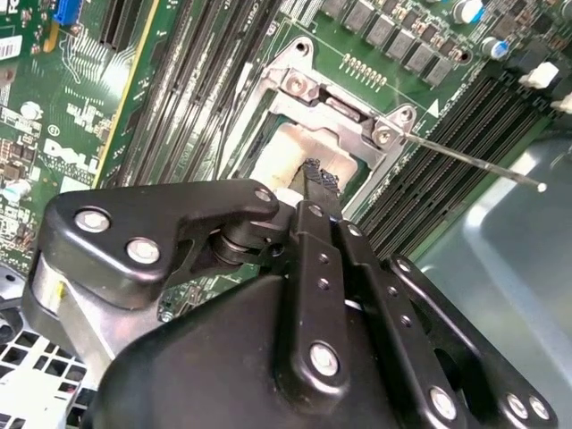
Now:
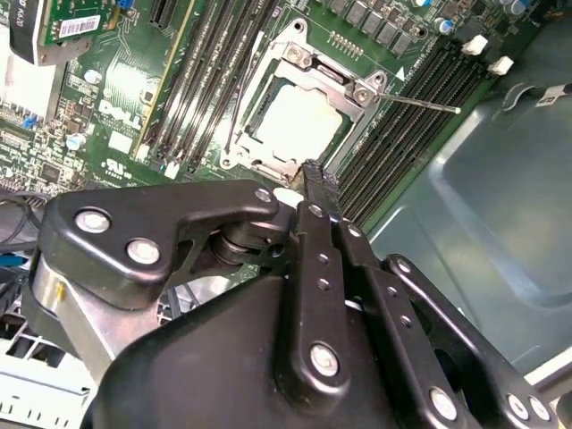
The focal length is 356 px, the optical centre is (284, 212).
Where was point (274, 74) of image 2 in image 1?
[270, 110]
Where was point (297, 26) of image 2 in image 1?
[299, 47]
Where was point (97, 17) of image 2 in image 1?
[17, 38]
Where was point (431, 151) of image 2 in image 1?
[467, 201]
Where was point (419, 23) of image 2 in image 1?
[462, 44]
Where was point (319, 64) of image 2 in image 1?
[328, 97]
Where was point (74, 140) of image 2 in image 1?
[13, 188]
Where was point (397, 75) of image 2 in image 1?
[429, 110]
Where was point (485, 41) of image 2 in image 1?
[555, 71]
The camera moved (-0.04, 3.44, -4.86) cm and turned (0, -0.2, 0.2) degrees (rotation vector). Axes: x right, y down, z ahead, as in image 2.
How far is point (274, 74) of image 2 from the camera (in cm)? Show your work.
In image 1: (270, 110)
Lens distortion: small
Corrected for the turn = (270, 110) rotated by (0, 0.2, -0.2) degrees = (271, 110)
Disparity in y = 110 - 74 = 36 px
Pixels from centre = 110 - 212 = -102 px
Depth = (focal length · move down - pixels from centre · move ahead) / disparity = (356 · 3.44 - (-102) · (-4.86)) / 36 = (1224.64 - 495.72) / 36 = 728.92 / 36 = 20.2 cm
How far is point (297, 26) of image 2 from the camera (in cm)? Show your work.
In image 1: (299, 47)
Lens distortion: small
Corrected for the turn = (299, 47) rotated by (0, 0.2, -0.2) degrees = (300, 47)
Disparity in y = 47 - 26 = 21 px
Pixels from centre = 47 - 212 = -165 px
Depth = (focal length · move down - pixels from centre · move ahead) / disparity = (356 · 3.44 - (-165) · (-4.86)) / 21 = (1224.64 - 801.9) / 21 = 422.74 / 21 = 20.1 cm
